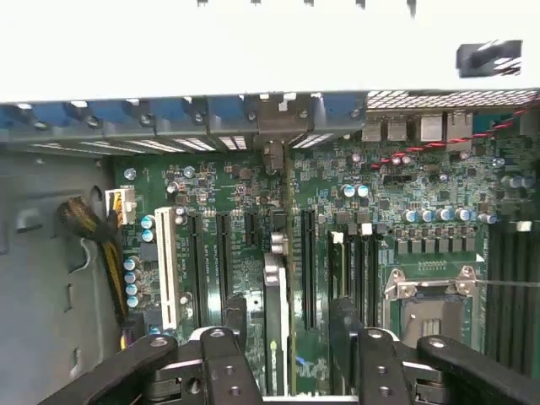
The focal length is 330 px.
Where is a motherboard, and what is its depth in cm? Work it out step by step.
Pixel: (375, 217)
Endpoints: (127, 284), (488, 243)
Size in pixels = √((488 − 127)² + (284 − 243)²) = 363 px
Physical size ≈ 27.4 cm
Distance from the camera = focal length × physical size ÷ size in pixels = 330 × 27.4 ÷ 363 = 24.9 cm
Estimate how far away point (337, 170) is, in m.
0.24
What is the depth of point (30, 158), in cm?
15.8
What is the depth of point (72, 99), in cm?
8.8
